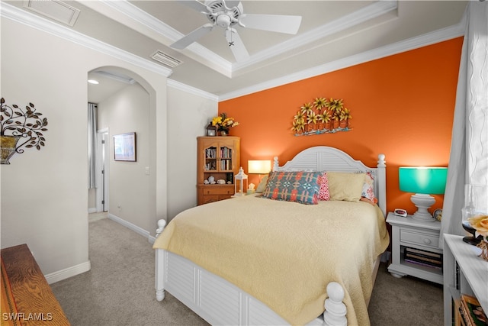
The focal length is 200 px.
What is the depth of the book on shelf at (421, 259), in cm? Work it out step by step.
Edge pixels: (404, 257), (442, 263)
Actual span ≈ 38.3 cm
Span in the image = sqrt((442 - 404)^2 + (263 - 257)^2) = 38 px
Depth = focal length * actual span / span in the image = 200 * 38.3 / 38 = 201.6 cm
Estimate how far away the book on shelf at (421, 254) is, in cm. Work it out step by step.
Edge pixels: (404, 251), (442, 256)
Actual span ≈ 38.2 cm
Span in the image = sqrt((442 - 404)^2 + (256 - 251)^2) = 38 px
Depth = focal length * actual span / span in the image = 200 * 38.2 / 38 = 201.1 cm
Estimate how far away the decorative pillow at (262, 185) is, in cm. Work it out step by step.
Edge pixels: (266, 175), (258, 193)
Actual span ≈ 29.1 cm
Span in the image = sqrt((266 - 258)^2 + (193 - 175)^2) = 20 px
Depth = focal length * actual span / span in the image = 200 * 29.1 / 20 = 291.0 cm
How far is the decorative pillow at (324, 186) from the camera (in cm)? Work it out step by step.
Edge pixels: (324, 172), (324, 200)
Actual span ≈ 33.9 cm
Span in the image = 200 - 172 = 28 px
Depth = focal length * actual span / span in the image = 200 * 33.9 / 28 = 242.1 cm
